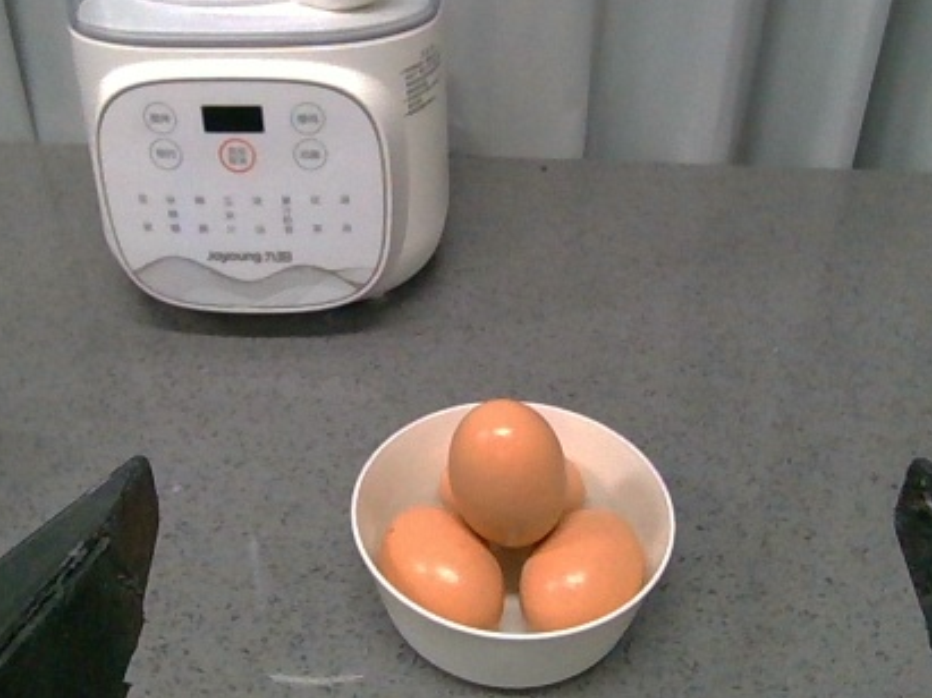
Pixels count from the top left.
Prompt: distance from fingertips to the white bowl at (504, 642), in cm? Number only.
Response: 21.7

